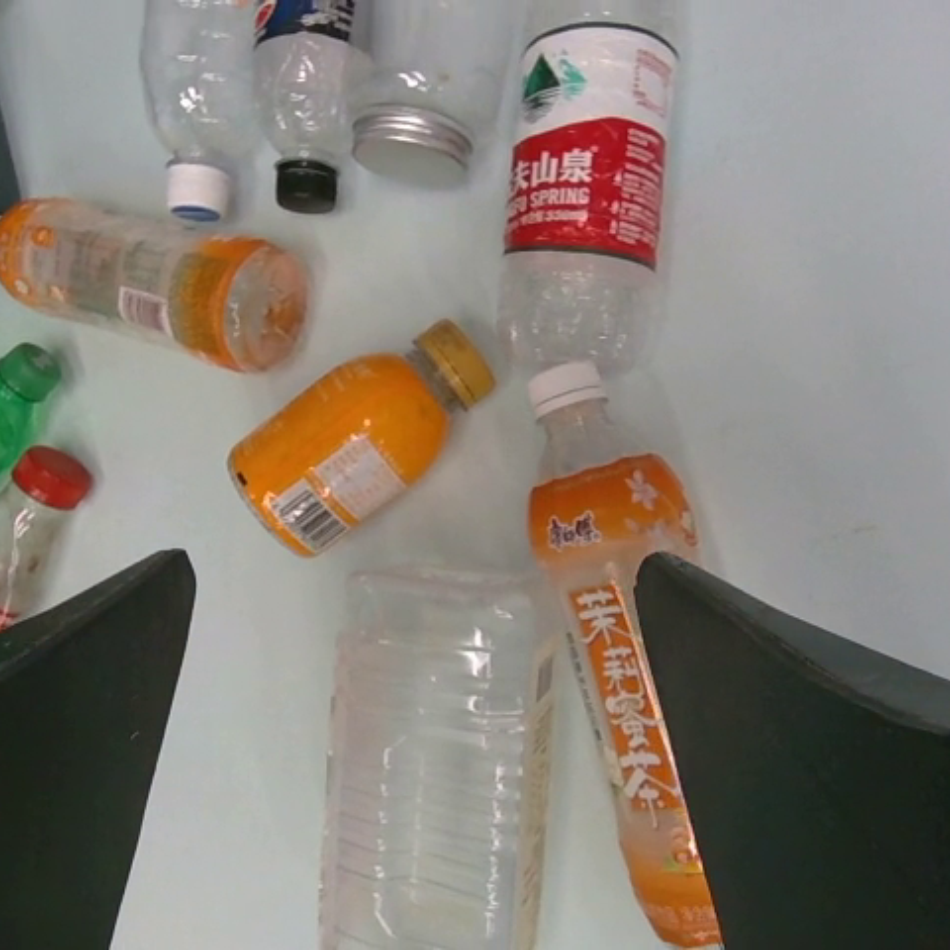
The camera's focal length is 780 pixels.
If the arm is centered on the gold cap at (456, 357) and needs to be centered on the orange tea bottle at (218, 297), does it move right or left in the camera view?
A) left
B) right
A)
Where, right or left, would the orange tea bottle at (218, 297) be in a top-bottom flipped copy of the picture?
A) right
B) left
B)
